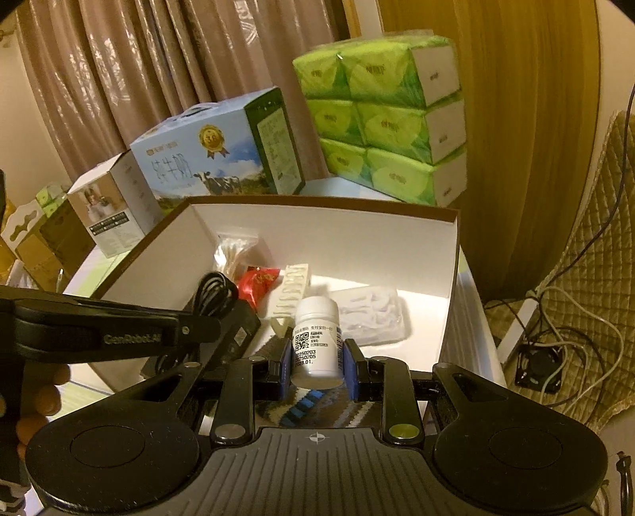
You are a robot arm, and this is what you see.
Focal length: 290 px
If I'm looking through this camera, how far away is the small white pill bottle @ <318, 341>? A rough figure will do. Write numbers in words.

one hundred thirty-three millimetres

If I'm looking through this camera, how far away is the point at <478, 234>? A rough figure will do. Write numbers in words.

six hundred twenty-eight millimetres

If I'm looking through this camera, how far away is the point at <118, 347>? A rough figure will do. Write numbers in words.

one hundred four millimetres

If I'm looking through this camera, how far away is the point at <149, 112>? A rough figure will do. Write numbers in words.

one thousand one hundred fifty-six millimetres

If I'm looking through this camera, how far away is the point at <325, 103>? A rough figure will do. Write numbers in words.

four hundred thirty-six millimetres

